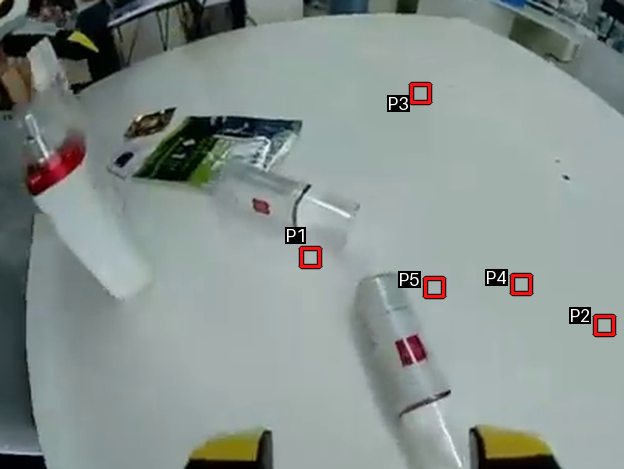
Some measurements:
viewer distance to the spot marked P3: 15.9 in
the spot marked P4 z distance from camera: 8.4 in
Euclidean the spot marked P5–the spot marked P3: 12.1 in
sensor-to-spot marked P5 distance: 8.4 in
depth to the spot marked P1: 9.2 in
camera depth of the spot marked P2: 7.2 in
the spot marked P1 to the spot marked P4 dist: 6.5 in
